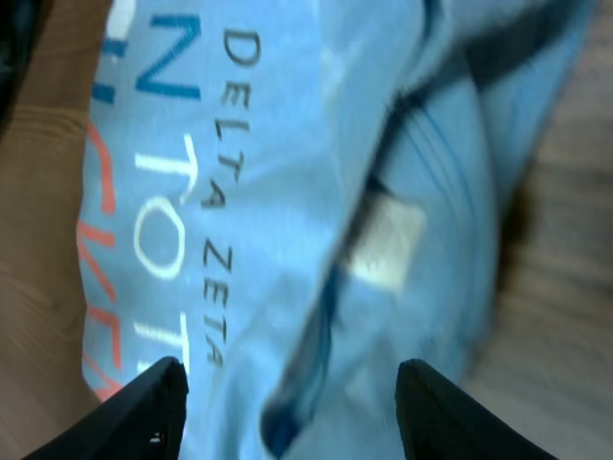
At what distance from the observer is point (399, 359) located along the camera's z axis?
0.141m

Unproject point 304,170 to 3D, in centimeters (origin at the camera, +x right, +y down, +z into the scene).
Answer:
(-0.1, -2.1, 15.0)

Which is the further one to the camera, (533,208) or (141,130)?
(141,130)

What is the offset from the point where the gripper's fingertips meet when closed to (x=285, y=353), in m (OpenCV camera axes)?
(-0.004, 0.012, 0.061)

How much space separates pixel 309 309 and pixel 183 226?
7.3 cm

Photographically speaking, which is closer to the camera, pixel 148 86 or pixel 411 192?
pixel 411 192

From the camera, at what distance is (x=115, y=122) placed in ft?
0.613

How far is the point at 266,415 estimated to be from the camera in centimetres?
16.3

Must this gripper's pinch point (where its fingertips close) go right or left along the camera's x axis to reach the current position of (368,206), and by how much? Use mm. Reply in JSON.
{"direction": "right", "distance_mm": 24}

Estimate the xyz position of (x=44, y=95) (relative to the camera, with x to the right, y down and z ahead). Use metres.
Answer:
(-0.214, -0.110, 0.326)

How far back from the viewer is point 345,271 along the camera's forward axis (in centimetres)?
14.4

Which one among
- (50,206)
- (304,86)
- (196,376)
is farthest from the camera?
(50,206)

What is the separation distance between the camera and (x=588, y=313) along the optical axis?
12.5 centimetres

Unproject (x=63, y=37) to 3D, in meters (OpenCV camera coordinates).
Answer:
(-0.181, -0.143, 0.298)

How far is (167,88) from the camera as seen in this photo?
172 millimetres

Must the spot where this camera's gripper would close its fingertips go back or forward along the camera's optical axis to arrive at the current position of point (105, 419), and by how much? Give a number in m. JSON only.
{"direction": "back", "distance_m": 0.032}

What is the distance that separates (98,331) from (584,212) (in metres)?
0.232

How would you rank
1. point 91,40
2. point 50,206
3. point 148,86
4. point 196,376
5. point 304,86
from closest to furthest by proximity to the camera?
point 304,86
point 148,86
point 196,376
point 91,40
point 50,206

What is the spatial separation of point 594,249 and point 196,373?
170 millimetres

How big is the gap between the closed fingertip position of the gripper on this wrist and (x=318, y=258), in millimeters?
58

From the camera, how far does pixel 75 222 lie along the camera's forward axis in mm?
312

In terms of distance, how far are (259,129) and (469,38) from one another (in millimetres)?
76

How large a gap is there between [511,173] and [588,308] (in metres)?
0.046

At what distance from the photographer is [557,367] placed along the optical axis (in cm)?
13.1

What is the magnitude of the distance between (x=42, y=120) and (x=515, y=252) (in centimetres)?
36.0

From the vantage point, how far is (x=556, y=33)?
0.121 metres

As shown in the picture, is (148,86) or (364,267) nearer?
(364,267)
